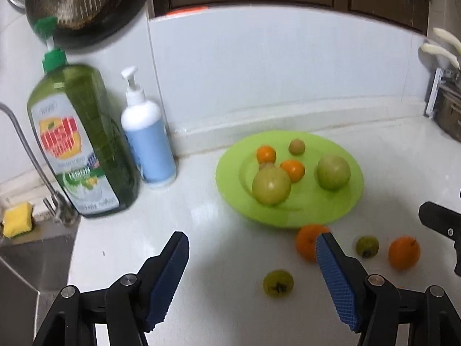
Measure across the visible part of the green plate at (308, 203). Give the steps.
Actual size ~ 21.6 cm
Edge pixels: (215, 179), (363, 179)
Size in the image = 363 - 215 = 148 px
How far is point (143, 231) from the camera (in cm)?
27.4
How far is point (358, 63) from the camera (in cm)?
40.0
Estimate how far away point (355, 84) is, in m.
0.431
